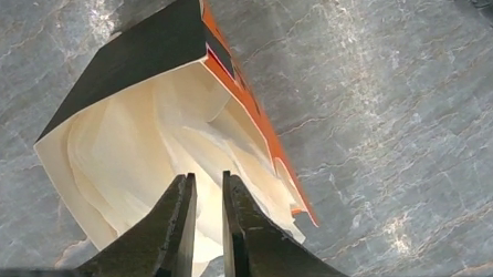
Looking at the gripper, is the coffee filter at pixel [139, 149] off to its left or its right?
Left.
